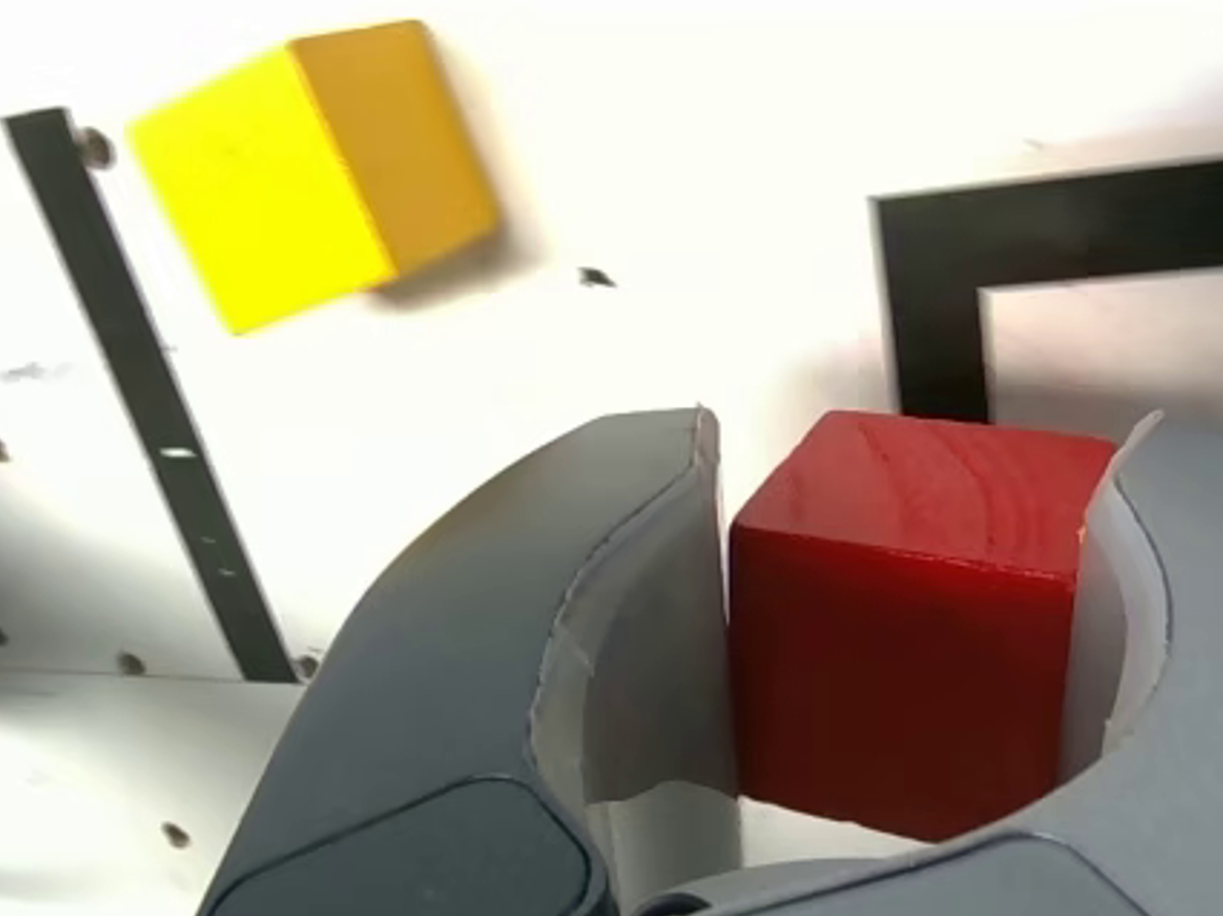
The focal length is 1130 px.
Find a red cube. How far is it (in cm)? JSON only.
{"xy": [902, 558], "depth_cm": 12.0}
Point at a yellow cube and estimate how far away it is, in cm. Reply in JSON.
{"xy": [314, 176], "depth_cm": 18.3}
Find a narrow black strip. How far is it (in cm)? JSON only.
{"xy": [67, 193], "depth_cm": 25.1}
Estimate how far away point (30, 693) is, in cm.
34.4
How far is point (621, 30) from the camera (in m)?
0.197
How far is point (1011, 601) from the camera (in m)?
0.117
